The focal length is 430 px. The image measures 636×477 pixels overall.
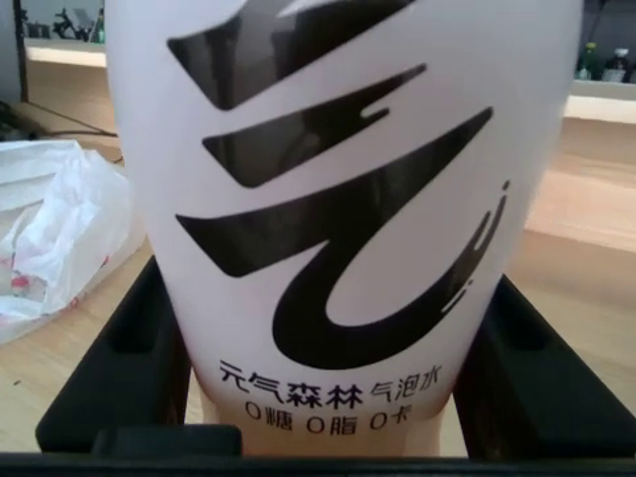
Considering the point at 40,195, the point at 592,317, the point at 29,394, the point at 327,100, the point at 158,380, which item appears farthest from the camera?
the point at 40,195

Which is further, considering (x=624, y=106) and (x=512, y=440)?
(x=624, y=106)

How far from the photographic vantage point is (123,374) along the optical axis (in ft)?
0.23

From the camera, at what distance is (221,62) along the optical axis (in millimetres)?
49

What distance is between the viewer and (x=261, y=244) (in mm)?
60

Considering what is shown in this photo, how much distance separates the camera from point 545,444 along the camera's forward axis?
0.215 feet

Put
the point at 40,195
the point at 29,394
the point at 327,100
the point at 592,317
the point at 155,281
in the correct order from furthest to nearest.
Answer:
1. the point at 40,195
2. the point at 592,317
3. the point at 29,394
4. the point at 155,281
5. the point at 327,100

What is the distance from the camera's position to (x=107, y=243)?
1.242 ft

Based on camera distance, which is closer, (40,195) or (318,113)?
(318,113)

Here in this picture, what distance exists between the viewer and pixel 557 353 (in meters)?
0.08

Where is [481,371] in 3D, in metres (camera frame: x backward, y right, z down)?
(-0.085, 0.031, 0.026)

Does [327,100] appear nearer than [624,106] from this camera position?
Yes

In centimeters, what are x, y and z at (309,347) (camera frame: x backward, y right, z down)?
(-6.9, -0.2, 1.7)

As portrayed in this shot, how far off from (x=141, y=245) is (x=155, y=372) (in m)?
0.43

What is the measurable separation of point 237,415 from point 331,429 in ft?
0.06

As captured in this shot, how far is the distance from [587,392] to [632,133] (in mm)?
483

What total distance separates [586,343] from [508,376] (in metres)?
0.37

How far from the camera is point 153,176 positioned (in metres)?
0.06

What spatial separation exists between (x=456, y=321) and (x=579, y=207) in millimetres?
502

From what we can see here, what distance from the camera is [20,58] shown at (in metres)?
0.60

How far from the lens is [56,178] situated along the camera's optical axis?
44.3cm

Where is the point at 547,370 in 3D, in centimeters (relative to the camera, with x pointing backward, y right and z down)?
(-7.7, 3.9, 2.3)

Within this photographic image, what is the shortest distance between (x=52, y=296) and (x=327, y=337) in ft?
1.04
